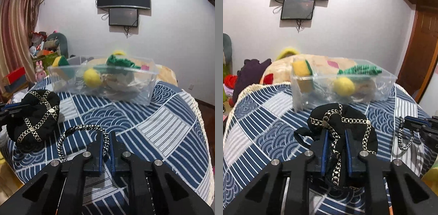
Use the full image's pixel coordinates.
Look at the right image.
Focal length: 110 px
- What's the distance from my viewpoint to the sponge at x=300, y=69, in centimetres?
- 18.5 centimetres.
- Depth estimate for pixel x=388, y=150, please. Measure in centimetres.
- 16.2 centimetres.
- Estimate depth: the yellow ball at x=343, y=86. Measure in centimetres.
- 21.9 centimetres.
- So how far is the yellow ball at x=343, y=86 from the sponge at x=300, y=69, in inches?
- 3.6 inches.
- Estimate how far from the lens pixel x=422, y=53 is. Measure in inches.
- 51.7 inches.
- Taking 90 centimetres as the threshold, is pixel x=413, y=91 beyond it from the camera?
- Yes.
